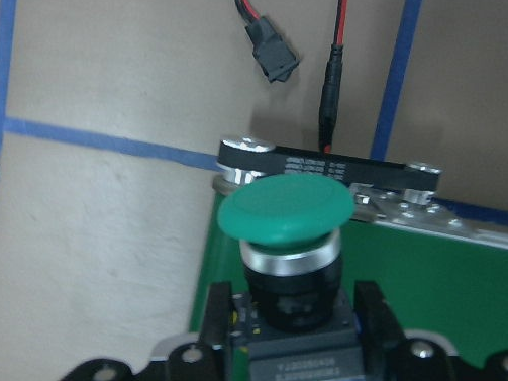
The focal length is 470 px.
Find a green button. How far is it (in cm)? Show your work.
Position in the image: (280, 210)
Edge pixels: (219, 210), (352, 210)
Apparent size = 352 - 219 = 133 px
True size ≈ 3.9 cm
Depth = focal length × true size / apparent size = 470 × 3.9 / 133 = 13.8 cm
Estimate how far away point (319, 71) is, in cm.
28.6
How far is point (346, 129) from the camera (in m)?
0.29
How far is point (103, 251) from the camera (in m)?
0.30
